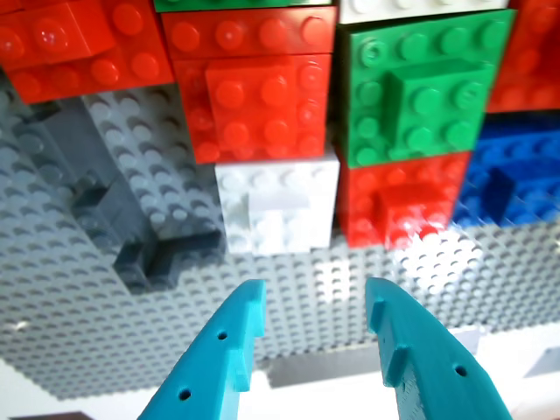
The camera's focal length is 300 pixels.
What's the distance to the point at (268, 191) from the camera position, in cm?
Approx. 7.6cm.
Kindly provide the distance between the point at (307, 190) and the point at (262, 173). I need it in cm.
Approx. 1.3cm.
Depth of the point at (262, 173) from the viewer, in cm?
Approx. 7.3cm.
The point at (317, 251) vs the point at (244, 238): is the first one nearer the camera?
No.
How far away does the point at (331, 172) sit from the point where this was shot, in cm?
Approx. 7.5cm.
